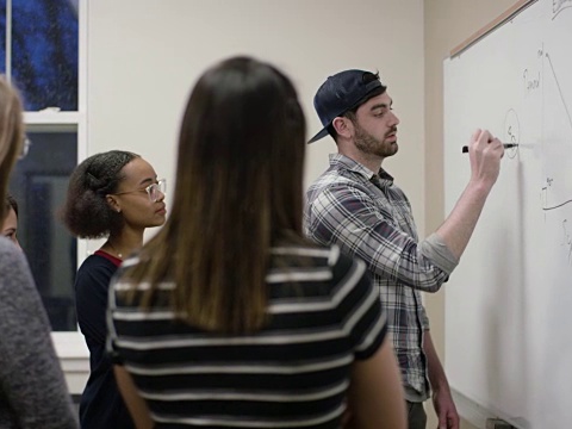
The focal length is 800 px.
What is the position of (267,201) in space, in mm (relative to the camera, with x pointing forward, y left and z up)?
(1007, 23, 16)

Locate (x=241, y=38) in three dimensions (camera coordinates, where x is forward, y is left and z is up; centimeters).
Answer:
(342, 19, 75)

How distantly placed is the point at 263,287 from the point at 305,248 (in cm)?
7

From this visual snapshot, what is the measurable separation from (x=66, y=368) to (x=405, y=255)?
1974 mm

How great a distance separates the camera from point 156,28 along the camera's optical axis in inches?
135

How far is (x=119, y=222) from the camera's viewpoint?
198 centimetres

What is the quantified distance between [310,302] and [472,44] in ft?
5.69

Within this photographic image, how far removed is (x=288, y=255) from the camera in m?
1.00

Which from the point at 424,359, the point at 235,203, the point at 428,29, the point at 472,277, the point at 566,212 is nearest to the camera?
the point at 235,203

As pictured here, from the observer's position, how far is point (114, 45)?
11.3 ft

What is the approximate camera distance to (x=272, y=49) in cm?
340

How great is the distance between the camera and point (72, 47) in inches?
143

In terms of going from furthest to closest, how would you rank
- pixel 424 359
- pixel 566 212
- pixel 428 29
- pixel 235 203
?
pixel 428 29
pixel 424 359
pixel 566 212
pixel 235 203

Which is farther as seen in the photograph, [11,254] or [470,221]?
[470,221]

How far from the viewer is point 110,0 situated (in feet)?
11.3

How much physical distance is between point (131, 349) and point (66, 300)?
2.68 m

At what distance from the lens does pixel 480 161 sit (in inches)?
79.8

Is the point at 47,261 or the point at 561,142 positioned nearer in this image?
the point at 561,142

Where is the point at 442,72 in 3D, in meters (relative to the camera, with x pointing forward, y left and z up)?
(3.01, -0.59, 0.54)

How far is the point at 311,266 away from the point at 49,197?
9.45 feet

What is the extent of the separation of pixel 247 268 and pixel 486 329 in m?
1.49

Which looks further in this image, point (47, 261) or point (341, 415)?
point (47, 261)

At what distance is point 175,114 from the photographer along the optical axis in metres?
3.43
